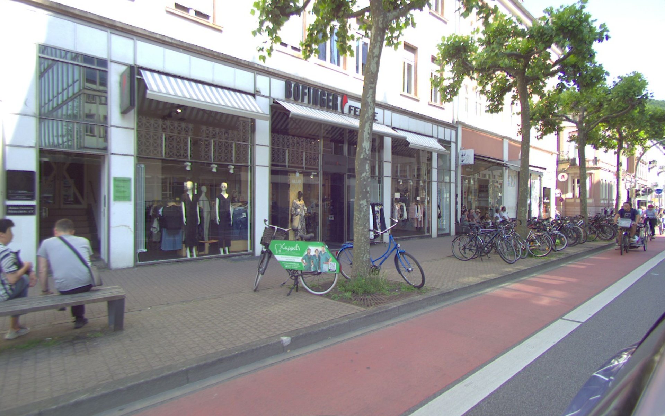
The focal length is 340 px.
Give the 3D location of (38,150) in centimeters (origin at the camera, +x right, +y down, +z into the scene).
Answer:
(-571, -102, 680)

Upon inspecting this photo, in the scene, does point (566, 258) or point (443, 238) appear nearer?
point (566, 258)

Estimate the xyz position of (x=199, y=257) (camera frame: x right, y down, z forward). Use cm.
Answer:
(-325, 130, 872)

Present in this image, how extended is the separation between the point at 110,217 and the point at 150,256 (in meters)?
1.90

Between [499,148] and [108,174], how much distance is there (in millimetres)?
20317

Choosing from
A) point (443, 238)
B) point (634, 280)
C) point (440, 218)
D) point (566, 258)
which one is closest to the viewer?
point (634, 280)

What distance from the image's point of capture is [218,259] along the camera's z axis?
350 inches

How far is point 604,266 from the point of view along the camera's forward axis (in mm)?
8883

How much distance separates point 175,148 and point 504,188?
758 inches

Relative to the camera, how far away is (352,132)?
1516cm

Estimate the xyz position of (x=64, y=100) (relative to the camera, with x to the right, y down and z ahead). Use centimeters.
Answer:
(-534, -202, 698)

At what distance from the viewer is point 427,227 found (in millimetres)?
15953

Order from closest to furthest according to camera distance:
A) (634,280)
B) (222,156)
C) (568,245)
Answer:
(634,280) → (568,245) → (222,156)

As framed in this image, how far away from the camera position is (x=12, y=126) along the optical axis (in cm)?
646

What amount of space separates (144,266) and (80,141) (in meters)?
2.87

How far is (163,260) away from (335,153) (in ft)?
20.5

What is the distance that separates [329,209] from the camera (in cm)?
1343

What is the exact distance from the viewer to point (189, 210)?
29.4 feet

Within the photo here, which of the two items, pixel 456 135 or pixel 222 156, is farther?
pixel 222 156

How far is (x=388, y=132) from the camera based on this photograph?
1185 cm

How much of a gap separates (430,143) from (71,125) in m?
12.1

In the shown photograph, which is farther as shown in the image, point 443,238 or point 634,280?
point 443,238

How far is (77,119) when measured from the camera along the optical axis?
23.4ft
